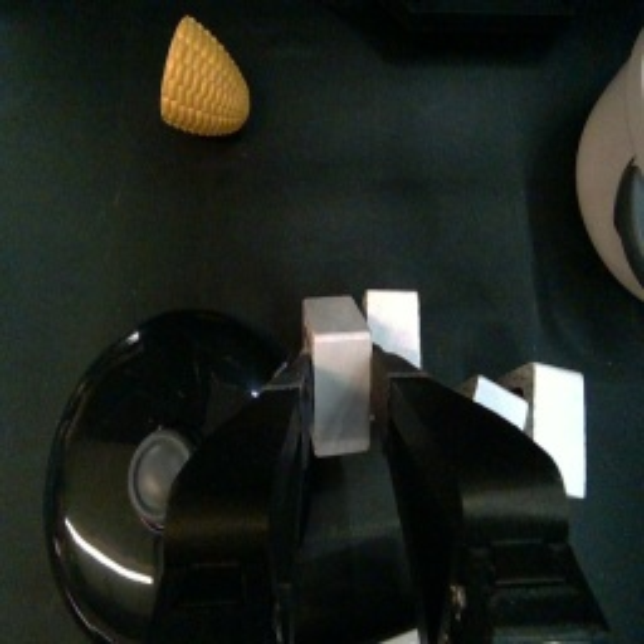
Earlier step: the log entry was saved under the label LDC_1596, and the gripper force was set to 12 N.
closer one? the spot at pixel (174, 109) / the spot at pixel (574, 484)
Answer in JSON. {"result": "spot at pixel (574, 484)"}
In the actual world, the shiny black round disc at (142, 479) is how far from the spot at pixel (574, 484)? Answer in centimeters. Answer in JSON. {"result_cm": 16.3}
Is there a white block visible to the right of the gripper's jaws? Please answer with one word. Yes
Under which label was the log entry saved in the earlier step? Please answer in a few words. LDC_1596
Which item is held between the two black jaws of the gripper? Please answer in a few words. A pale rectangular block
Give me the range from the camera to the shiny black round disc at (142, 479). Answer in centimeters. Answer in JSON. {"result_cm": 14.7}
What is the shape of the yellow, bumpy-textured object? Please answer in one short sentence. It is roughly conical, with a pointed tip and a rounded, wider base.
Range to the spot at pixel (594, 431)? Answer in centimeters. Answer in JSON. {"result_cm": 18.6}
